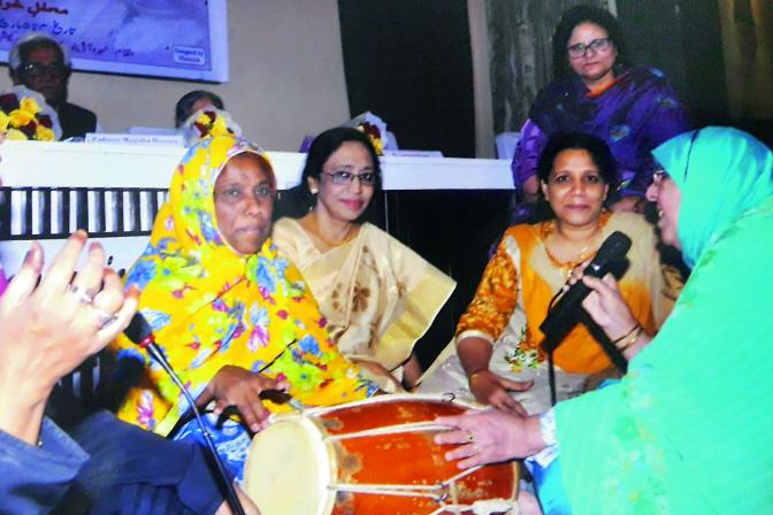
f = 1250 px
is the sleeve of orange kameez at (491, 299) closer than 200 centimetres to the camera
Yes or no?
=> No.
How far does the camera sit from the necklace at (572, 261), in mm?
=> Around 3243 millimetres.
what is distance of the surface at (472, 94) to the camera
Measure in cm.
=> Around 346.5 centimetres.
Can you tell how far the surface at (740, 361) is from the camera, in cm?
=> Around 271.9 centimetres.
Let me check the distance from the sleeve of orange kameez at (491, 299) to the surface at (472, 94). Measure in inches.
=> Around 22.5 inches.
